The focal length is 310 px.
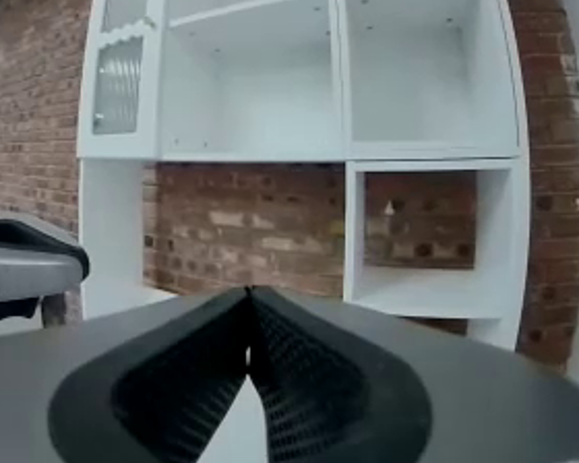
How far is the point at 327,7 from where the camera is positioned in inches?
20.48

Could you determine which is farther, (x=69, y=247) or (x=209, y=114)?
(x=209, y=114)

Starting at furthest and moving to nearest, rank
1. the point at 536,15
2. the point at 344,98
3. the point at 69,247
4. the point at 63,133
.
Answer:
1. the point at 63,133
2. the point at 536,15
3. the point at 344,98
4. the point at 69,247

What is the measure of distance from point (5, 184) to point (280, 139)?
1717 mm

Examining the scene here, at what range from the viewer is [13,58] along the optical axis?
4.096ft

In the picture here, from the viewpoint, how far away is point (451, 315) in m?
0.512

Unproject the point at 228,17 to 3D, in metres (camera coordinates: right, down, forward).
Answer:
(-0.126, -0.451, 0.553)

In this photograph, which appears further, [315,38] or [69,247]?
[315,38]

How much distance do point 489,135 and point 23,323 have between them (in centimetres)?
173.6

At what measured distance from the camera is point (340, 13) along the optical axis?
46.8cm

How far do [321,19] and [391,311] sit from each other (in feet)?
1.957

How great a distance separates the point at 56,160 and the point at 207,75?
96.2cm

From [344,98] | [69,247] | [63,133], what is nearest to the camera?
[69,247]

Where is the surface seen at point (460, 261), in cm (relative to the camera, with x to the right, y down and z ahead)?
(43.3, 9.2, 78.4)

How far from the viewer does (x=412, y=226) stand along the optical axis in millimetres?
806

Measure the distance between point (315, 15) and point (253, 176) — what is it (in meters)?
0.488

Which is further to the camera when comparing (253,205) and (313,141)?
(253,205)

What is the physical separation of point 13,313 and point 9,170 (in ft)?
5.977

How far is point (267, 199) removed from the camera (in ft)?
2.981

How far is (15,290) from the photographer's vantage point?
6.57 inches

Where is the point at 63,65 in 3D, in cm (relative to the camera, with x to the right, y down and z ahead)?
(-107.2, -72.4, 110.1)

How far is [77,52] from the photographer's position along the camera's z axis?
105.8 cm

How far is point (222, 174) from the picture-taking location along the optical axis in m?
0.940
